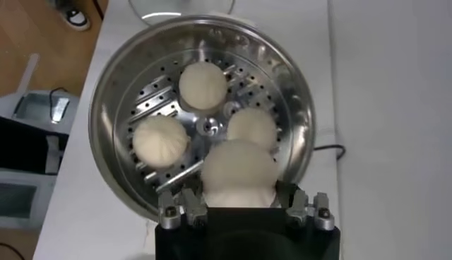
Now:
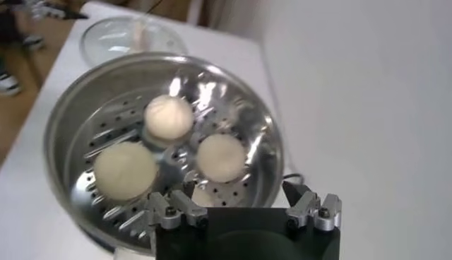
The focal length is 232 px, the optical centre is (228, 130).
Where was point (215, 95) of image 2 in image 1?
[253, 58]
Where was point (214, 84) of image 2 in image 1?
[252, 47]
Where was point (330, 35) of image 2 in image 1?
out of view
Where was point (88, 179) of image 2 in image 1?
[130, 146]
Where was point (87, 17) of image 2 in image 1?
out of view
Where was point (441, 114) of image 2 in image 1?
out of view
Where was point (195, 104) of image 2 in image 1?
[231, 69]
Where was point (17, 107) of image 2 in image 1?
[84, 47]
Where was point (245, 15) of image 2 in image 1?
out of view
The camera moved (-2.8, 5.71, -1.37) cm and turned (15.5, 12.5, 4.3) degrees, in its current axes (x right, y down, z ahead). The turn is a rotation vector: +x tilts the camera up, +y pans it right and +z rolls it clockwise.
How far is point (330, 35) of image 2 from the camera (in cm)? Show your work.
In image 1: out of view, so can't triangulate
Estimated depth: about 52.8 cm
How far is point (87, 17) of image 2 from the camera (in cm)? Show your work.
In image 1: out of view, so can't triangulate
Estimated depth: about 64.2 cm
